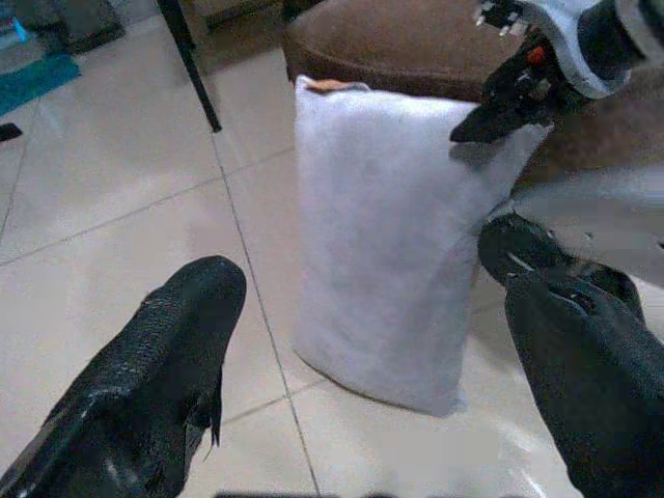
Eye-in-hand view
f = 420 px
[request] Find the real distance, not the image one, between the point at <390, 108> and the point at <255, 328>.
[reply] 488 mm
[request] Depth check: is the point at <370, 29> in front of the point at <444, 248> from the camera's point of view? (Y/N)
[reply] N
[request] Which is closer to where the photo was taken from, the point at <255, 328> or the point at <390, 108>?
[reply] the point at <390, 108>
